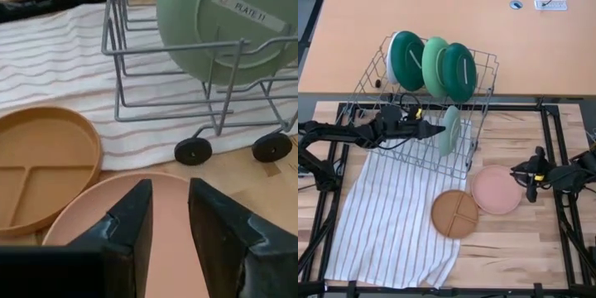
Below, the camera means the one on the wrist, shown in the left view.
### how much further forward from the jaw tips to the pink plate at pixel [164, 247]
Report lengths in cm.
12.7 cm.

